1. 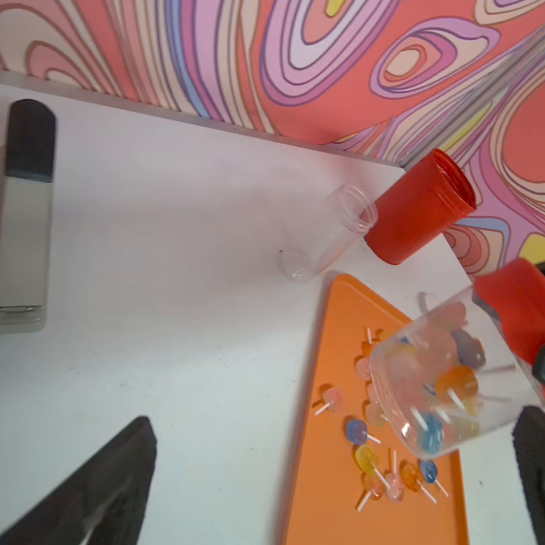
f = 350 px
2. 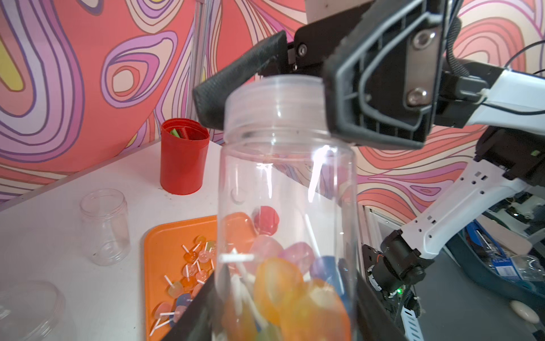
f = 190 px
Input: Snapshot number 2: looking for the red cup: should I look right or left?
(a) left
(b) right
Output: a
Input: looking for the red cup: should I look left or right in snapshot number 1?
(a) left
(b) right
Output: b
